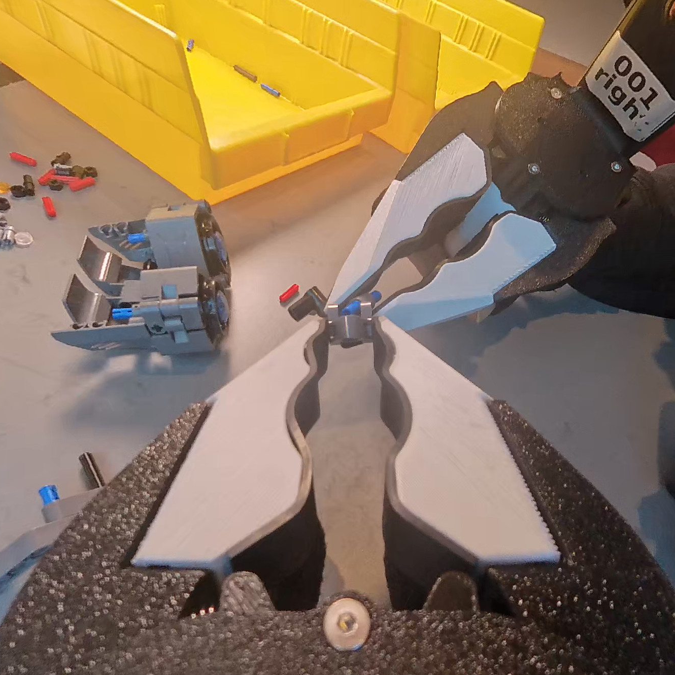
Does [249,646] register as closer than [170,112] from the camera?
Yes

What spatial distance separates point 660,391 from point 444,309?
20.8 centimetres

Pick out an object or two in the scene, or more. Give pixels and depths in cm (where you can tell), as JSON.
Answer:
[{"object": "black connector", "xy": [306, 302], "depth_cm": 16.9}, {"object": "grey connector", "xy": [346, 326], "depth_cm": 15.4}, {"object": "grey beam", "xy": [24, 548], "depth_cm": 13.7}, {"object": "desk", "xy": [30, 405], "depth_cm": 18.7}, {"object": "partly built grey model", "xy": [156, 279], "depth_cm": 18.8}, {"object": "open yellow bin", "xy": [240, 131]}]

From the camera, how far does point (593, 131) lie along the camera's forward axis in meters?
0.189

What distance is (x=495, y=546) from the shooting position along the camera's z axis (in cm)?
6.2

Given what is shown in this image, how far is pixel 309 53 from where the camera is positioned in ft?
1.299

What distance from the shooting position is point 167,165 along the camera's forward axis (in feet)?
0.968

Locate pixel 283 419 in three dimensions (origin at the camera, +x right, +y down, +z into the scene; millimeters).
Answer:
(-11, 19, 90)

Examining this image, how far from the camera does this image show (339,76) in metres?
0.388

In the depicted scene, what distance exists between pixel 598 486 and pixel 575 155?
168 mm

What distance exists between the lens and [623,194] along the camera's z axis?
0.607 feet

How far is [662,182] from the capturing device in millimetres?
276

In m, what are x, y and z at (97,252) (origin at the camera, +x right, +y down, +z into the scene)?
(-0.124, -0.043, 0.225)

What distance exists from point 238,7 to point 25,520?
1.532ft

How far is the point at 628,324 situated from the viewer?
1.002 feet

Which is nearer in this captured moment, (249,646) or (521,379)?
(249,646)

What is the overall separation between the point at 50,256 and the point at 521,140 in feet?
0.836
